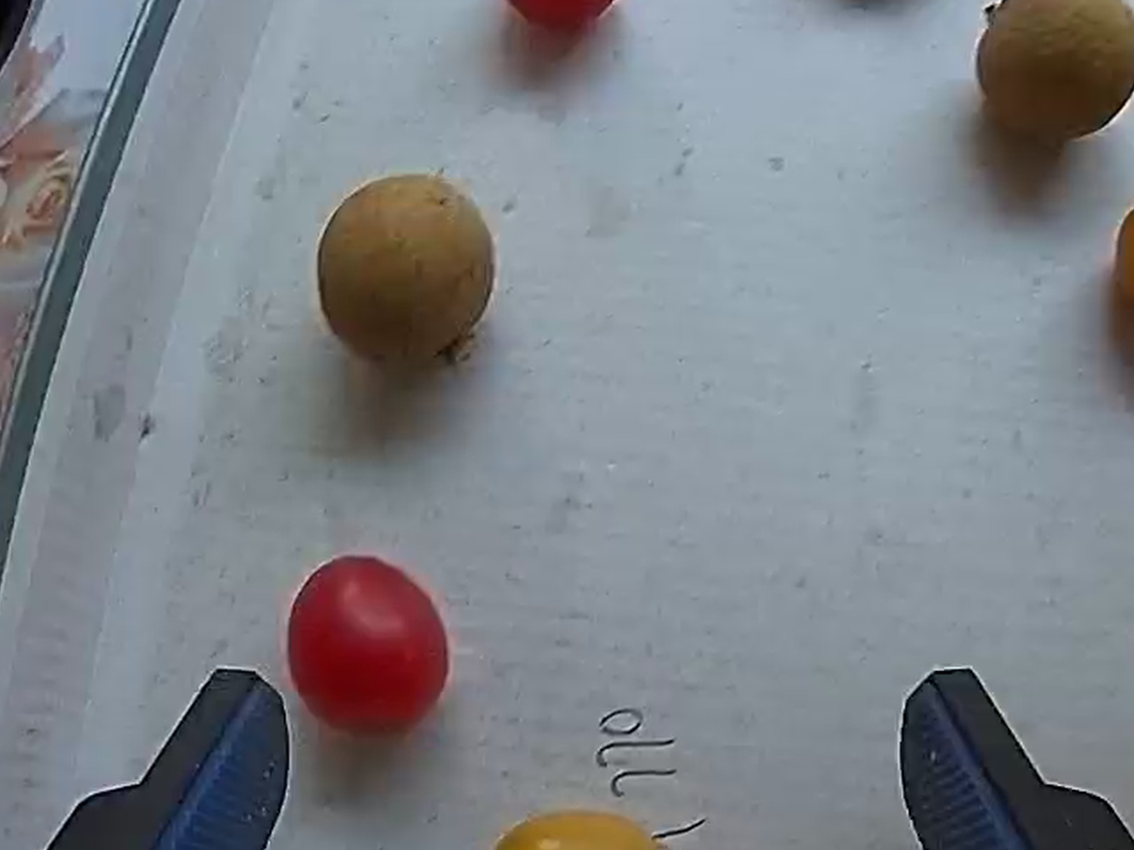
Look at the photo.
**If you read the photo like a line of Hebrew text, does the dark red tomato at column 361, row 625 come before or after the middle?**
after

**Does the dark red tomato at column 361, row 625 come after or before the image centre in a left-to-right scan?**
before

